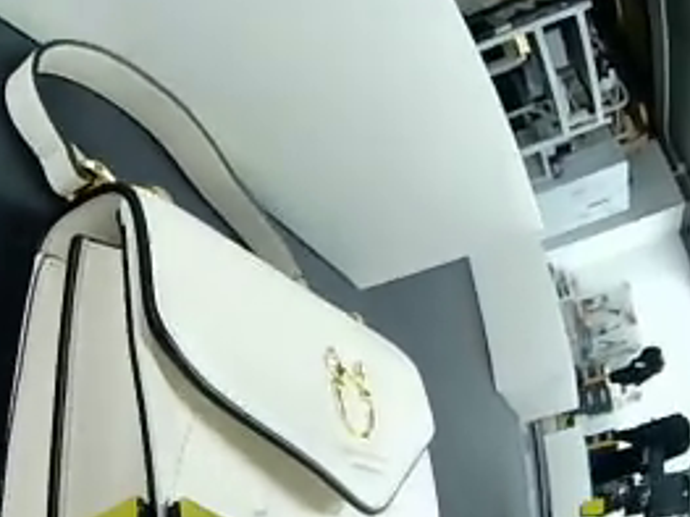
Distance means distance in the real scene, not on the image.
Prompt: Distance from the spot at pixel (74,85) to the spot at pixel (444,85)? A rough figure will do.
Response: 7 in

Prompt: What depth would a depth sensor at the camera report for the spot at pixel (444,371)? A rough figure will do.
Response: 25 in

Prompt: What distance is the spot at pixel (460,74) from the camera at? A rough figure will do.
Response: 11 in

